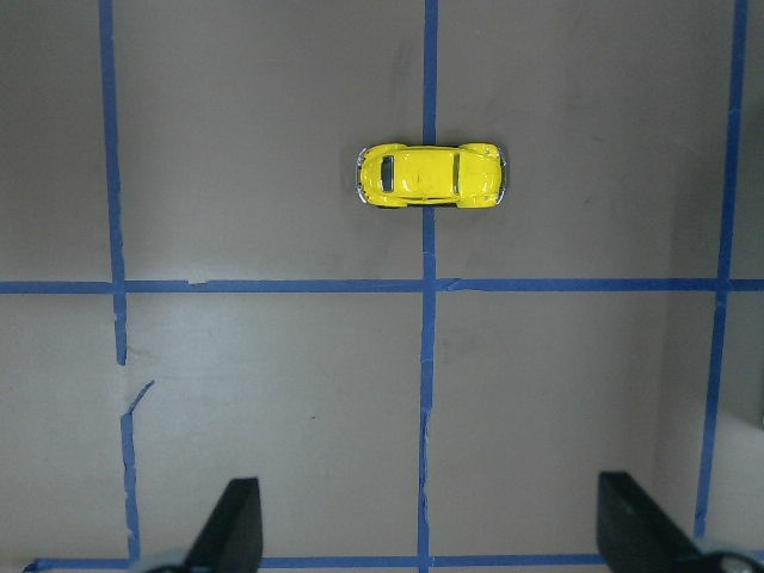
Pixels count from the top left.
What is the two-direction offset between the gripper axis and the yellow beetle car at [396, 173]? Left by 0.4 centimetres / up by 11.2 centimetres.
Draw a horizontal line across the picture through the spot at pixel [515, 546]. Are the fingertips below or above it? Above.
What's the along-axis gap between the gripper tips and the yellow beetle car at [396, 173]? 25.5 centimetres.
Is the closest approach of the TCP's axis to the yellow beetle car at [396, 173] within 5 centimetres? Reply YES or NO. NO.
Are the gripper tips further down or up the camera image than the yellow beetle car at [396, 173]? Down.
